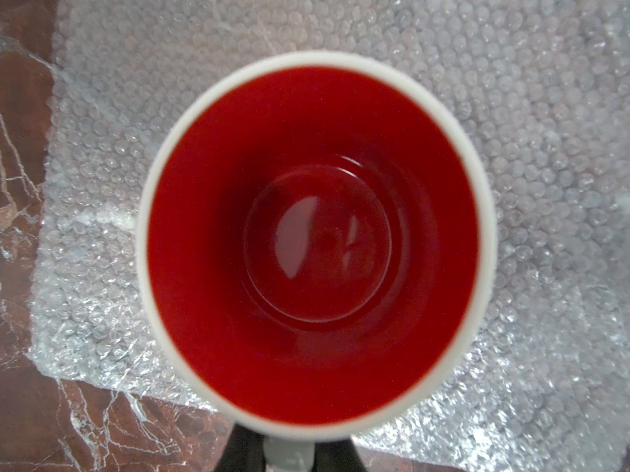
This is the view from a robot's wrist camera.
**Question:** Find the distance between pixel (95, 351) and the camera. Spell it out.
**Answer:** Seventeen centimetres

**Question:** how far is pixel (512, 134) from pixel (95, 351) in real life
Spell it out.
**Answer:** Thirty-one centimetres

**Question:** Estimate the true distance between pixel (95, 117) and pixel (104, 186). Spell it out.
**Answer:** Five centimetres

